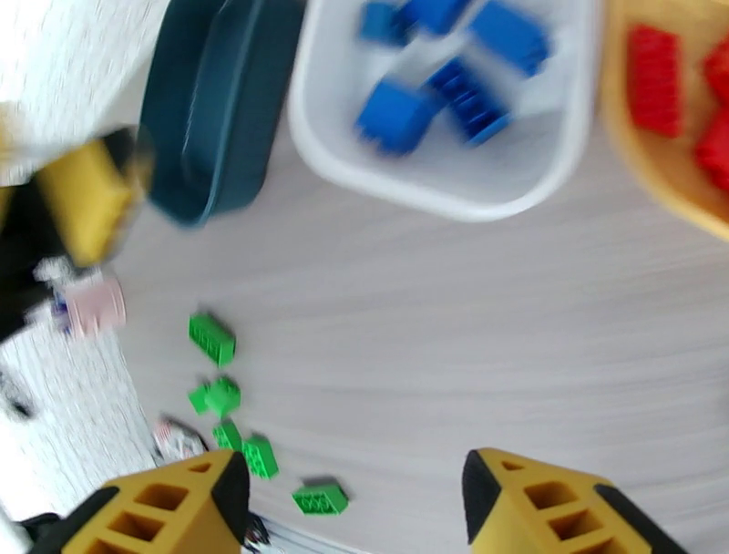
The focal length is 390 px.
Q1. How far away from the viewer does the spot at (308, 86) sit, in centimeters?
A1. The spot at (308, 86) is at a depth of 20.4 cm.

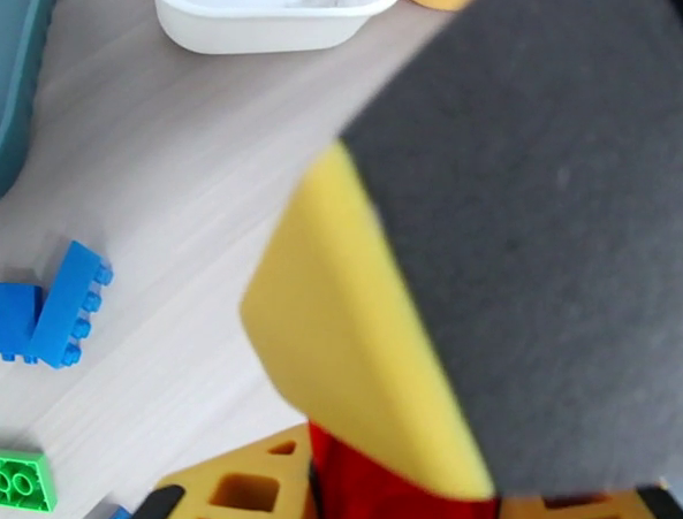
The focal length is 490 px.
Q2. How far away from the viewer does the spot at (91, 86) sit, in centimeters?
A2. The spot at (91, 86) is at a depth of 25.1 cm.

